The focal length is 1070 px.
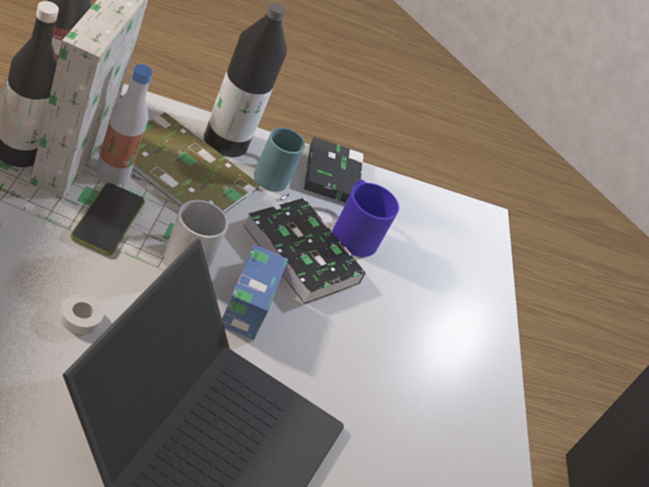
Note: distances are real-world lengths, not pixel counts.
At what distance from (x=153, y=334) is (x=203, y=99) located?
2.16 metres

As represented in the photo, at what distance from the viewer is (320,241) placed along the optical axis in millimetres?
1878

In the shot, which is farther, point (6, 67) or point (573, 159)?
point (573, 159)

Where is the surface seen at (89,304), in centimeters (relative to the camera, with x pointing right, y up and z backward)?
(-35.6, -9.3, -161.8)

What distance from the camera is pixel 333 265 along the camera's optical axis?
1.85 meters

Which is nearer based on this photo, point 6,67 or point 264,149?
point 264,149

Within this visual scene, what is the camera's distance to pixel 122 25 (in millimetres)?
1643

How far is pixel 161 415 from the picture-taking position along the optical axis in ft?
4.96

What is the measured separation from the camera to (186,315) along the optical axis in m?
1.55

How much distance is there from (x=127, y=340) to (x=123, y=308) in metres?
0.24

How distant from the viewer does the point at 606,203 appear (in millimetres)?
3971

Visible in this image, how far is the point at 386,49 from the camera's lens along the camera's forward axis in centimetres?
415.9

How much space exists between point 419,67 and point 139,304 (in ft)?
9.45

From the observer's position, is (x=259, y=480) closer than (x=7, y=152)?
Yes

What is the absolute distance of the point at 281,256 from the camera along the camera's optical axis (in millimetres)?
1818

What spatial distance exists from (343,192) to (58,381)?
697mm

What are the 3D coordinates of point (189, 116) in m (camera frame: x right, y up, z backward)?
(-0.257, 0.242, -2.033)

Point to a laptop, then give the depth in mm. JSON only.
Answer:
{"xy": [190, 397], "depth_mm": 1576}
